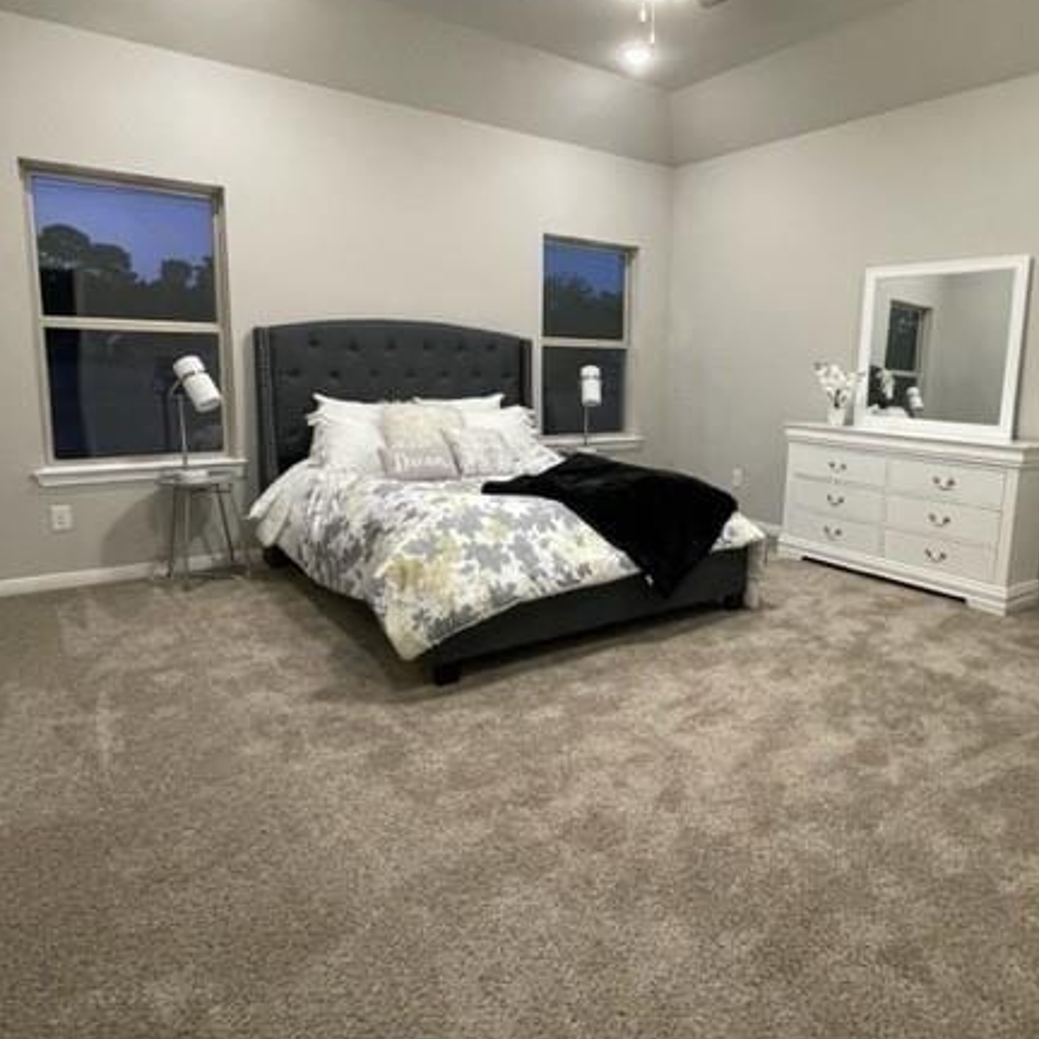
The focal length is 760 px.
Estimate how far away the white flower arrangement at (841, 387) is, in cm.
464.1
